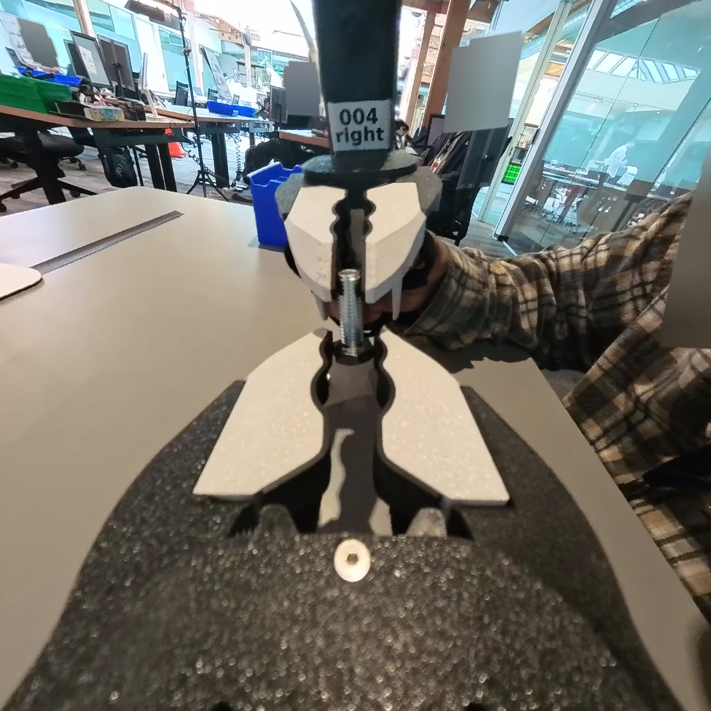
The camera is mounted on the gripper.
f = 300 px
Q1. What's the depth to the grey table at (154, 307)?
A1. 12.7 inches.

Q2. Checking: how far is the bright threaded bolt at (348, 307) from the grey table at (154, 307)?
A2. 11.9 inches.

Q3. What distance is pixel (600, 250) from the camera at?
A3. 13.2 inches.

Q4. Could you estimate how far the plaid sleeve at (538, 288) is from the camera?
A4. 14.0 inches.

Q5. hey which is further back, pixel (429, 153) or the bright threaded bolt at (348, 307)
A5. Pixel (429, 153).

